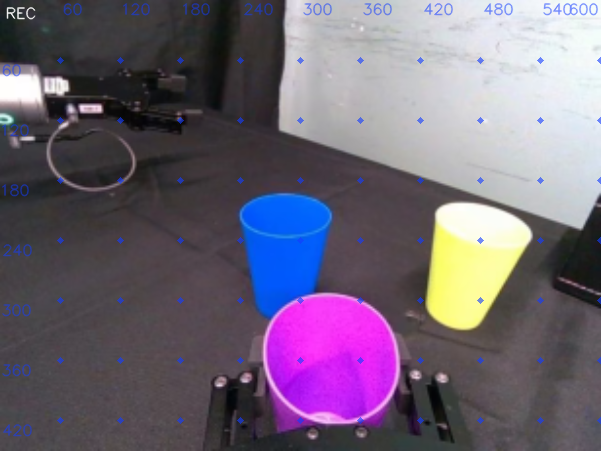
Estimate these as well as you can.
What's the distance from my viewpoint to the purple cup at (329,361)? 185 millimeters
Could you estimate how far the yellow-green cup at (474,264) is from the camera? 243 millimeters
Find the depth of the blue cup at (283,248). 235 millimeters
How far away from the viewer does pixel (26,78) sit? 341 millimeters
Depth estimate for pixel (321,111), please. 978 millimeters
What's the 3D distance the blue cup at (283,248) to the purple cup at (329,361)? 78 millimeters
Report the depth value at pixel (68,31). 710 millimeters
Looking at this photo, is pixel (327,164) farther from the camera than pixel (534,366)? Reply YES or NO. YES
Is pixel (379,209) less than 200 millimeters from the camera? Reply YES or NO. NO
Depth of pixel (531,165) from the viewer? 667 millimeters
